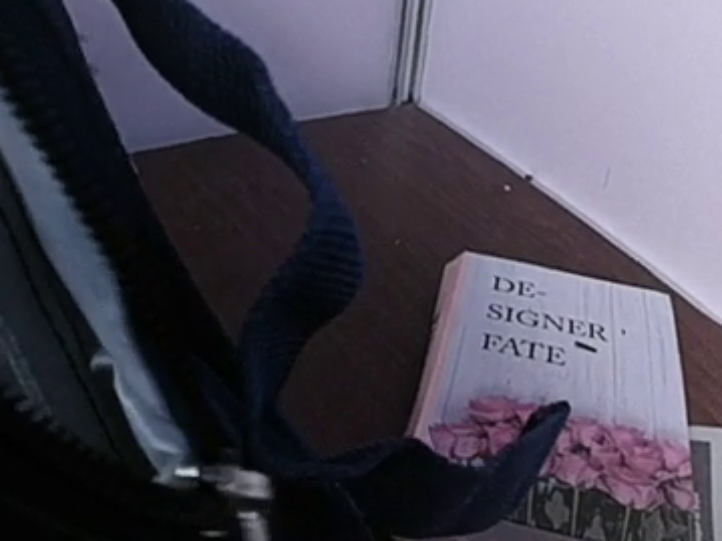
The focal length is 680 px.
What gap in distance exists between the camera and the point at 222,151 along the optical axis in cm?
65.5

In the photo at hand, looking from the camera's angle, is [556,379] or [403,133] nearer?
[556,379]

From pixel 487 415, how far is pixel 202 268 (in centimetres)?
24.6

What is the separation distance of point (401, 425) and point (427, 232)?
0.711 feet

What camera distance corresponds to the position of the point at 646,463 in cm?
33.8

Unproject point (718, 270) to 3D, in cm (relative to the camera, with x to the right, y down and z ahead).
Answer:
(31.0, 0.2, 53.7)

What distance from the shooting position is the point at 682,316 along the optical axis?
0.520 m

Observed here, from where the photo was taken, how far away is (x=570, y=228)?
61.0 cm

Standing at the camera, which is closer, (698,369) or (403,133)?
(698,369)

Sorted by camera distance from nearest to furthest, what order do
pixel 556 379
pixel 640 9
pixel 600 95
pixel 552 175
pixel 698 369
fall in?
pixel 556 379 < pixel 698 369 < pixel 640 9 < pixel 600 95 < pixel 552 175

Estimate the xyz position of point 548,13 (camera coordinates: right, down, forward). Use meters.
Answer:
(0.191, -0.252, 0.631)

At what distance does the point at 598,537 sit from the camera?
0.981 ft

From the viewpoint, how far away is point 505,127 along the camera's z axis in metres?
0.722

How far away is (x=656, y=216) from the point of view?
22.98 inches

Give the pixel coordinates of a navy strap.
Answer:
(326,244)

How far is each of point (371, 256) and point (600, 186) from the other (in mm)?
254

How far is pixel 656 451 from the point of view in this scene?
34.6cm

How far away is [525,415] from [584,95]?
378 millimetres
